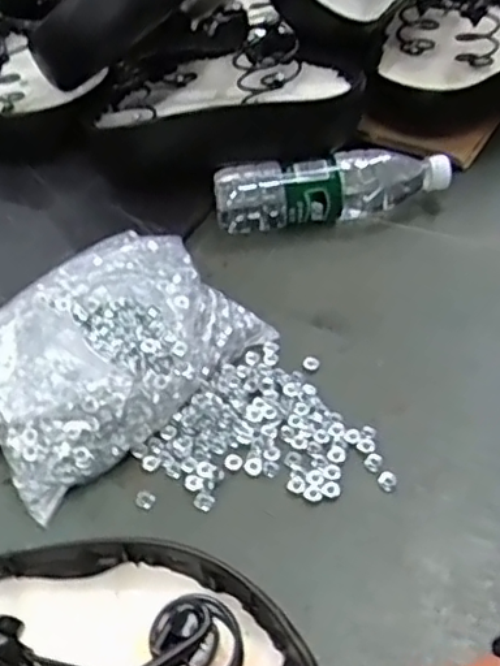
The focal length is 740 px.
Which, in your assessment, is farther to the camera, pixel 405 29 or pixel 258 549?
pixel 405 29

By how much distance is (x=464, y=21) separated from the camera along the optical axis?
2.533ft

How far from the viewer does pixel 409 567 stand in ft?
1.588

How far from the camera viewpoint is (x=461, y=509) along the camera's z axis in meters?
0.511

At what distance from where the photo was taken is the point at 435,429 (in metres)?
0.556

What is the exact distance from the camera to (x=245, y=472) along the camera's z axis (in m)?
0.537

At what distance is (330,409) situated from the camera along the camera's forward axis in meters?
0.570

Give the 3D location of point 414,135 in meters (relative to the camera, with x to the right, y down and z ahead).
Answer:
(0.176, -0.212, 0.810)

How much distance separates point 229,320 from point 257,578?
0.223 metres

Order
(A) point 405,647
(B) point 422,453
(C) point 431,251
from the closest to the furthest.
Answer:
(A) point 405,647
(B) point 422,453
(C) point 431,251

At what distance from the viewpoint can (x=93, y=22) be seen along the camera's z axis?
720 mm

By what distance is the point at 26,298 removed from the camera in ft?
2.049

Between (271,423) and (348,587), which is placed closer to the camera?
(348,587)

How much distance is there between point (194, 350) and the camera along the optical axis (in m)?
0.586

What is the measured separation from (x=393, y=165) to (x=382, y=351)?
0.214 meters

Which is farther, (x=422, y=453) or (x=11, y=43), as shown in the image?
(x=11, y=43)

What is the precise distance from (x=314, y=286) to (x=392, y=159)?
15.2 cm

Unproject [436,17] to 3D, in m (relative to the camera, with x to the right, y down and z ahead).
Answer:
(0.196, -0.333, 0.797)

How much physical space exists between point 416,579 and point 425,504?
57 millimetres

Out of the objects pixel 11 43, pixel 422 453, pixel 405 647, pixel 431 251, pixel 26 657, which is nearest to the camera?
pixel 26 657

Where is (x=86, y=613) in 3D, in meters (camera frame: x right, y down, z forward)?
(-0.093, 0.159, 0.411)

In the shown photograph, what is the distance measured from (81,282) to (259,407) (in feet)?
0.617
